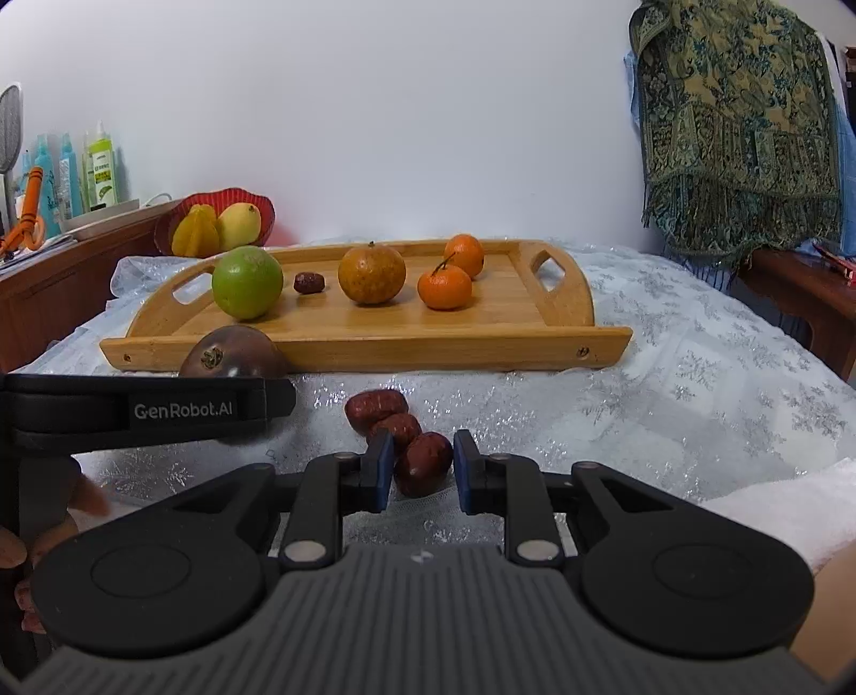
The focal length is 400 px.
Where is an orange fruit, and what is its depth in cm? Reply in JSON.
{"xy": [468, 249], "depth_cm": 34.7}
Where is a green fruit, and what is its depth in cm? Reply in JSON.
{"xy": [247, 278], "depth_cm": 27.8}
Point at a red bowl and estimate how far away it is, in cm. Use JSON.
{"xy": [227, 196], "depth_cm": 66.6}
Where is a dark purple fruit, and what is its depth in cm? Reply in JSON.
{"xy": [230, 350], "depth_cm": 18.7}
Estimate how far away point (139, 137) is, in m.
0.645
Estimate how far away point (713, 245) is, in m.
0.560
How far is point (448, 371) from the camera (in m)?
0.234
